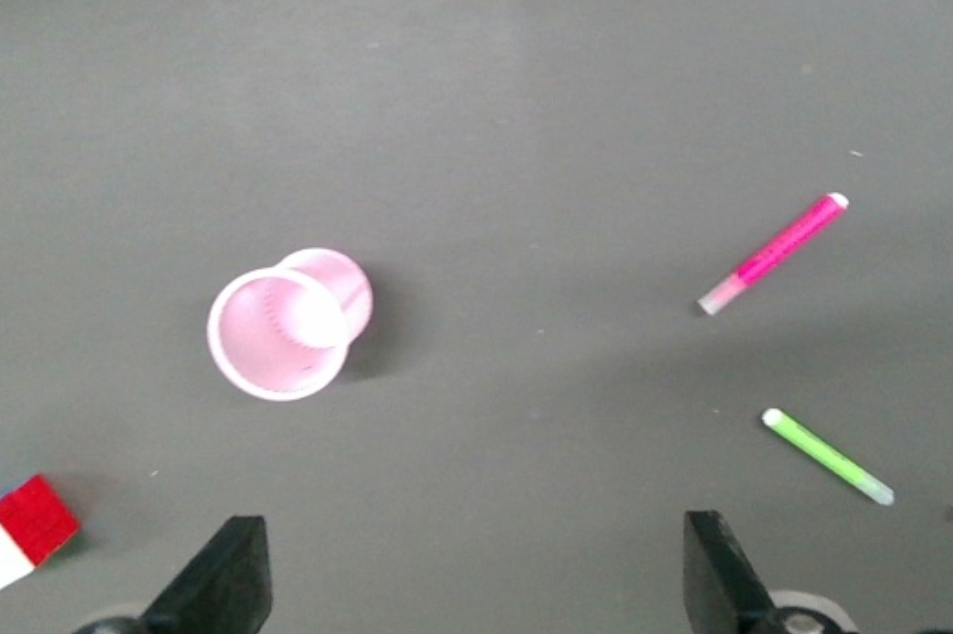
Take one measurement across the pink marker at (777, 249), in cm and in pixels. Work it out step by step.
True size ≈ 13.7 cm
Edges: (703, 311), (843, 196)
Size in pixels = √((843 - 703)² + (311 - 196)²) = 181 px
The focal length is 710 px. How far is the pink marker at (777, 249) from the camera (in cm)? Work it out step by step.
Depth = focal length · true size / size in pixels = 710 · 13.7 / 181 = 53.7 cm
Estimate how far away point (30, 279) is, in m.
0.553
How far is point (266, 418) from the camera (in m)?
0.581
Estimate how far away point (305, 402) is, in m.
0.577
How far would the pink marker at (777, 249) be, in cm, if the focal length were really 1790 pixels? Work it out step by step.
Depth = focal length · true size / size in pixels = 1790 · 13.7 / 181 = 135.5 cm
